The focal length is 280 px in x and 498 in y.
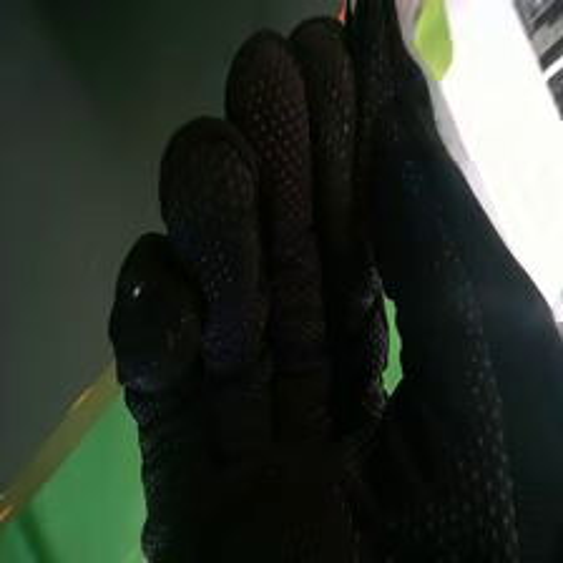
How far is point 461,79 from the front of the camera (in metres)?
2.498

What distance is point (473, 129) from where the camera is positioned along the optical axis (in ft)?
8.215

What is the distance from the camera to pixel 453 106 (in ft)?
8.175

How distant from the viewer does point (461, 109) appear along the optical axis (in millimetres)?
2498
